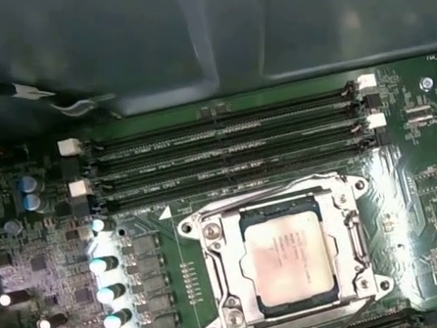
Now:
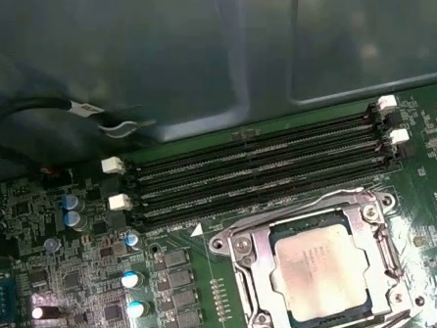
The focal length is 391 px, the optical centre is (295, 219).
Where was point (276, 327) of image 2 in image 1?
[245, 311]
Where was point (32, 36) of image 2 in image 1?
out of view
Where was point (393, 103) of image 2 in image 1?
[372, 83]
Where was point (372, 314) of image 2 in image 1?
[339, 299]
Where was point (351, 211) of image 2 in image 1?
[323, 197]
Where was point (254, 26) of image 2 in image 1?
[219, 13]
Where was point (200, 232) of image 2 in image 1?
[169, 215]
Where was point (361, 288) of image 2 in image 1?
[329, 274]
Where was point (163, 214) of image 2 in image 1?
[129, 197]
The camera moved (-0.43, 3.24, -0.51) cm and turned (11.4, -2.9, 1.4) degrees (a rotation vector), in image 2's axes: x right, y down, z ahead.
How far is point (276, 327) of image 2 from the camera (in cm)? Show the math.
In image 1: (245, 311)
Lens distortion: small
Without the rotation = (245, 311) rotated by (-11.4, 2.9, -1.4) degrees = (266, 399)
Shift in y = 399 - 327 = 72 px
Pixels from centre = 399 - 219 = 180 px
Depth = (focal length * move down - pixels from centre * move ahead) / shift = (391 * 3.24 - 180 * (-0.51)) / 72 = (1266.84 - (-91.8)) / 72 = 1358.64 / 72 = 18.9 cm
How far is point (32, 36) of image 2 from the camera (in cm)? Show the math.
In image 1: out of view, so can't triangulate
Depth: about 13.0 cm
